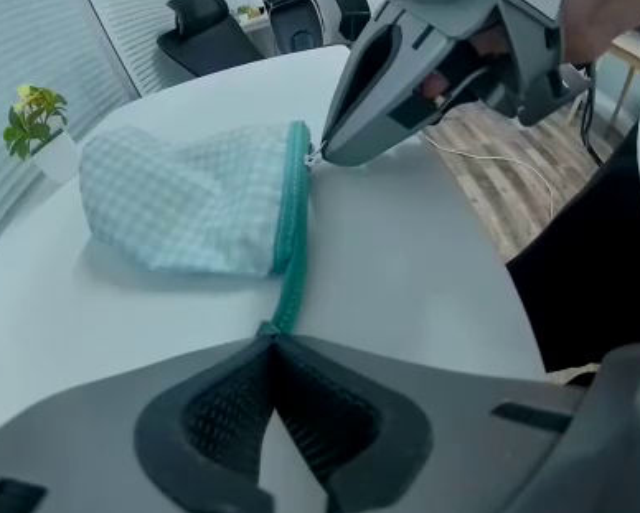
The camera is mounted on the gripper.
Check the photo: how much farther is the point at 416,152 than the point at 492,268? about 5.6 centimeters
Check the photo: how much farther is the point at 155,45 than the point at 398,177? about 41.4 centimeters
Check the photo: how much farther is the point at 174,78 than the point at 383,20? about 60.8 centimeters
distance camera the teal zipper at 291,244 about 13.3 centimeters
Determine the distance from the point at 174,78 to the teal zipper at 291,244. about 107.6 centimeters
